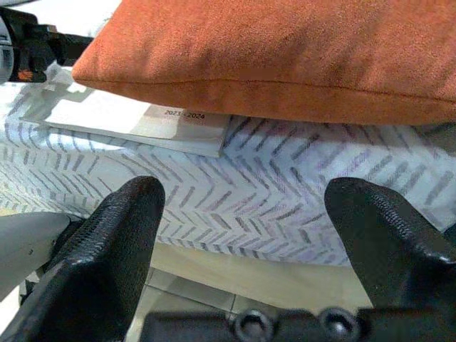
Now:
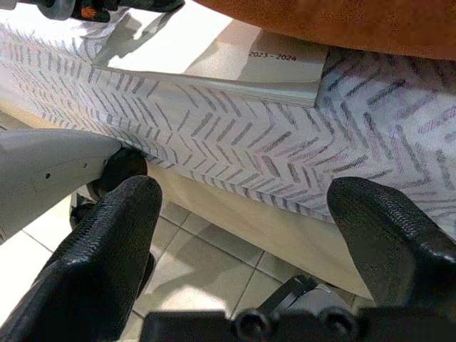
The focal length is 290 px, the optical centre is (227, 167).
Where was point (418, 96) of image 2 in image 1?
[331, 147]
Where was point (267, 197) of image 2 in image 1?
[225, 248]
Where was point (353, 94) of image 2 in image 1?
[278, 151]
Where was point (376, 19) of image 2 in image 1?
[276, 101]
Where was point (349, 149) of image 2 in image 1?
[285, 200]
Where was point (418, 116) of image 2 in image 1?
[335, 165]
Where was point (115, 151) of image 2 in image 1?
[64, 227]
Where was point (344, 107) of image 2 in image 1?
[272, 164]
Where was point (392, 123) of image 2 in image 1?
[315, 174]
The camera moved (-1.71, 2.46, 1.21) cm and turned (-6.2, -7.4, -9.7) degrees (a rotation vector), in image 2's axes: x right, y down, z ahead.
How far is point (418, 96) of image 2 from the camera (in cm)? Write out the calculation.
Same point in image 1: (331, 147)
Lens distortion: small
Without the rotation = (331, 147) rotated by (6.2, 7.4, 9.7) degrees = (382, 136)
Shift in y = 136 - 96 = 40 px
Pixels from centre = 136 - 167 = -31 px
Depth = (focal length × move down - pixels from centre × move ahead) / shift = (290 × 2.46 - (-31) × 1.21) / 40 = (713.4 - (-37.51)) / 40 = 750.91 / 40 = 18.8 cm
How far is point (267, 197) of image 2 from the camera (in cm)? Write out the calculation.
Same point in image 1: (225, 248)
Lens distortion: small
Without the rotation = (225, 248) rotated by (6.2, 7.4, 9.7) degrees = (251, 217)
Shift in y = 217 - 197 = 20 px
Pixels from centre = 217 - 167 = 50 px
Depth = (focal length × move down - pixels from centre × move ahead) / shift = (290 × 2.46 - 50 × 1.21) / 20 = (713.4 - 60.5) / 20 = 652.9 / 20 = 32.6 cm
